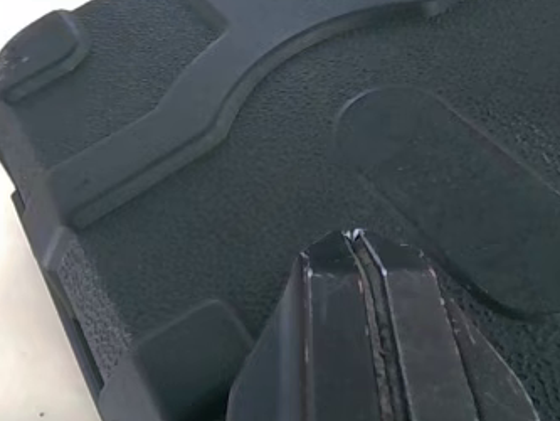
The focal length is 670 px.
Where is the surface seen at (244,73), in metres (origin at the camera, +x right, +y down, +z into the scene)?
(-0.007, -0.028, 0.134)

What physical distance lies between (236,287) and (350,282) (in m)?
0.036

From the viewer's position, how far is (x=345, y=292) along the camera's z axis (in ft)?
0.242

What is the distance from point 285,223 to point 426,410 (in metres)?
0.057

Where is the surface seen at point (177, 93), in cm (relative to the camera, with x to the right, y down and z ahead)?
(-2.1, -2.4, 13.6)

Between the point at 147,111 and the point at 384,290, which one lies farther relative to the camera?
the point at 147,111

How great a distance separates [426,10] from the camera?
13.9 centimetres

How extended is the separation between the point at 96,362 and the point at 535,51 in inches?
3.95

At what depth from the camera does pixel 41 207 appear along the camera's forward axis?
13.1cm

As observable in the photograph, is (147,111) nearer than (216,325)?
No

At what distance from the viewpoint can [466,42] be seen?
132 millimetres

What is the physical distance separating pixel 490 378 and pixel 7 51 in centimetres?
13.9

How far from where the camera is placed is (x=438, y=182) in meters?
0.113

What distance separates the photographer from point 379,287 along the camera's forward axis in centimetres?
7.7

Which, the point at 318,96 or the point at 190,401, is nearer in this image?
the point at 190,401

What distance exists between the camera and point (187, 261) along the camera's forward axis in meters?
0.112

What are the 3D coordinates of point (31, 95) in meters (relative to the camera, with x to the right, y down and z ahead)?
(-0.055, -0.026, 0.150)

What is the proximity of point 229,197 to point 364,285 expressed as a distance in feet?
0.156

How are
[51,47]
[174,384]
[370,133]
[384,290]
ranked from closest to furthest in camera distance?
[384,290]
[174,384]
[370,133]
[51,47]

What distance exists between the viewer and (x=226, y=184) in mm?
121

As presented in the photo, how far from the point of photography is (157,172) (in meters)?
0.124

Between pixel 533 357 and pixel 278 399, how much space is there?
0.046 metres

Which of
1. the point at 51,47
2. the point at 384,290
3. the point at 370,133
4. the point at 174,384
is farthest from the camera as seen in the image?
the point at 51,47
